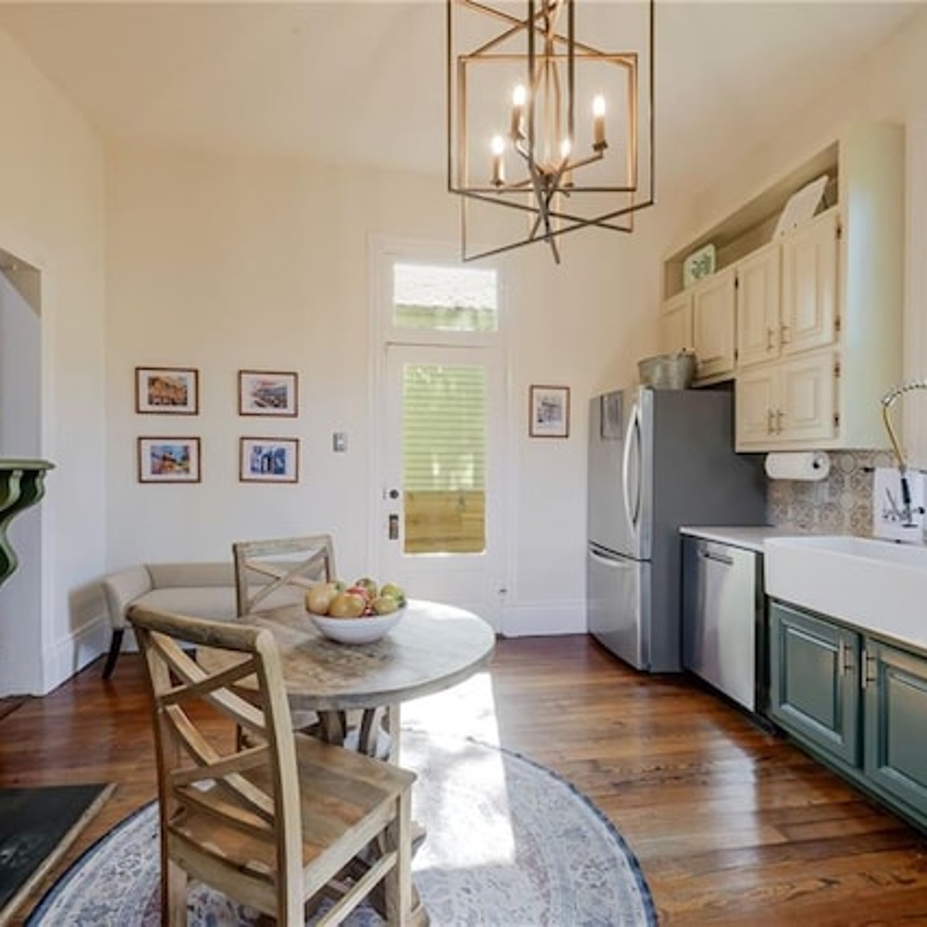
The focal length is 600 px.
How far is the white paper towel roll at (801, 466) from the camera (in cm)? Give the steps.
Edges: (763, 466), (830, 466)
Actual size ~ 33.4 cm
Size in the image = 830 - 763 = 67 px
Distance from the camera = focal length * actual size / size in the image = 600 * 33.4 / 67 = 299.1 cm
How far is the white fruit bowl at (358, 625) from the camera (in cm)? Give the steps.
Edges: (309, 619), (405, 613)
Actual size ~ 27.3 cm
Size in the image = sqrt((405 - 309)**2 + (619 - 613)**2) = 96 px
Distance from the camera = focal length * actual size / size in the image = 600 * 27.3 / 96 = 170.6 cm
